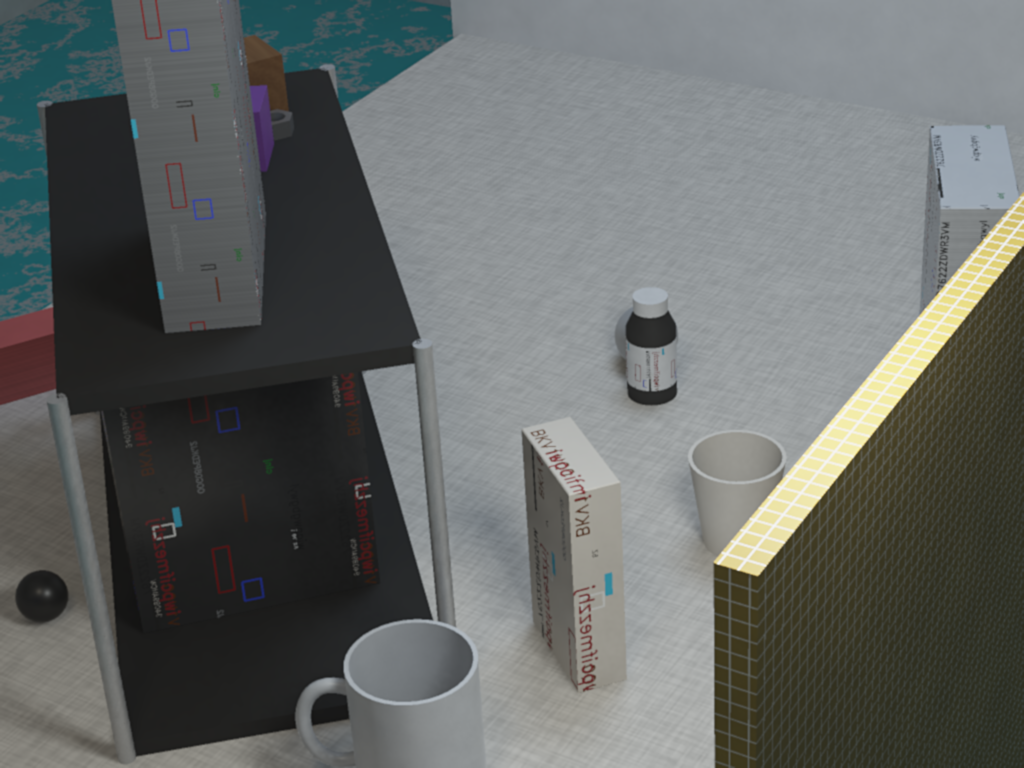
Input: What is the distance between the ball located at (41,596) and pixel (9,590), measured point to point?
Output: 0.07 meters
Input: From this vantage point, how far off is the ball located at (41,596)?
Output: 1.57 meters
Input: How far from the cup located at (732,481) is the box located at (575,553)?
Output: 0.25 meters
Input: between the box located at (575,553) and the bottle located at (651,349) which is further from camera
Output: The bottle
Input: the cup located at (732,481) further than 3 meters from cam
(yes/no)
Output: No
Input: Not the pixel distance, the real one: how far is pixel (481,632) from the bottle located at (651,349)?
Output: 0.34 meters
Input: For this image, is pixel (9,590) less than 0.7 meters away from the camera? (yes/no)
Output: No
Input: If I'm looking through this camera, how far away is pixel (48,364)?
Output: 1.87 meters
